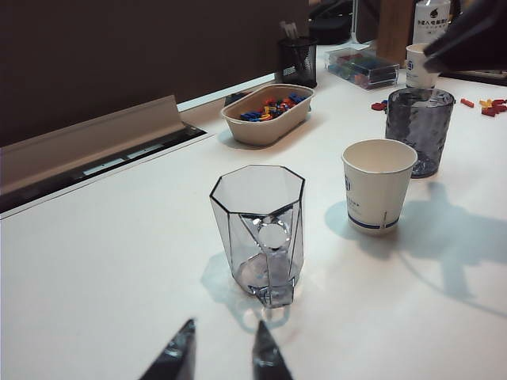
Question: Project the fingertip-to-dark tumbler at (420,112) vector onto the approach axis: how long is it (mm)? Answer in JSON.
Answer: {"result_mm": 354}

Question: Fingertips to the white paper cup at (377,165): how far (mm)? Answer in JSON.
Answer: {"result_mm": 341}

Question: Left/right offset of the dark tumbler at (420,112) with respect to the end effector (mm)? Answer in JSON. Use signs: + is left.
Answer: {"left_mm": -194}

